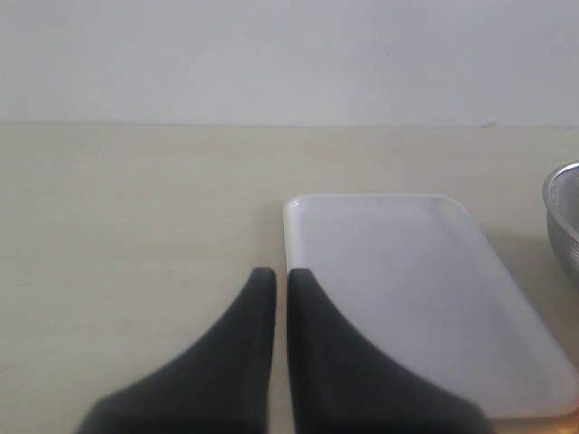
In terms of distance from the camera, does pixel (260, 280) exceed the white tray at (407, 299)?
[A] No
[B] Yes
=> A
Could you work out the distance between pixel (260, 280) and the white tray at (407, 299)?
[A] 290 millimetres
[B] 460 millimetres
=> A
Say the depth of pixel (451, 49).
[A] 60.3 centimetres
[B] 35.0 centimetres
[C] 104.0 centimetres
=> A
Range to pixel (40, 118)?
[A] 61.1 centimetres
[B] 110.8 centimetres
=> A
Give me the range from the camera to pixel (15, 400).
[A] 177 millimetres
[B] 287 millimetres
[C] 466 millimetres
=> B
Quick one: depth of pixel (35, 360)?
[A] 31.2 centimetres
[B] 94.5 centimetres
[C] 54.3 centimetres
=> A
